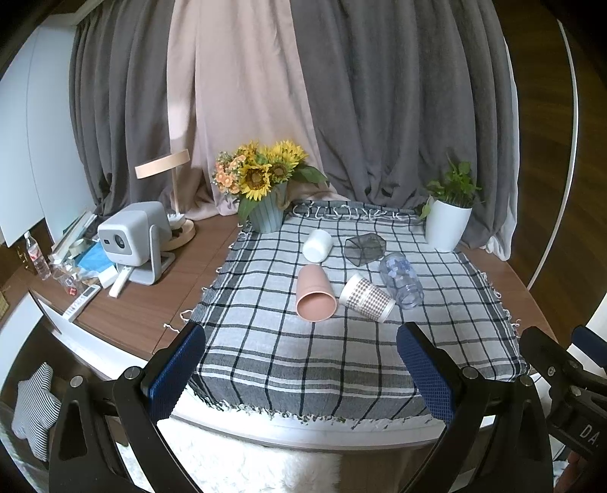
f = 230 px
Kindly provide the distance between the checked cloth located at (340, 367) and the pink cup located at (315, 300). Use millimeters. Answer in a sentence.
As the crow flies, the checked cloth located at (340, 367) to the pink cup located at (315, 300) is 141 mm.
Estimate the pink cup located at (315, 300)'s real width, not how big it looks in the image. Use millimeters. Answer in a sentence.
The estimated width of the pink cup located at (315, 300) is 65 mm.
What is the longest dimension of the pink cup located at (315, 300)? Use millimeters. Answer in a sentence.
Physically, the pink cup located at (315, 300) is about 115 mm in length.
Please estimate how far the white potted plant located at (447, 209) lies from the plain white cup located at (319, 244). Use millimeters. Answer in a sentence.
The real-world distance between the white potted plant located at (447, 209) and the plain white cup located at (319, 244) is approximately 369 mm.
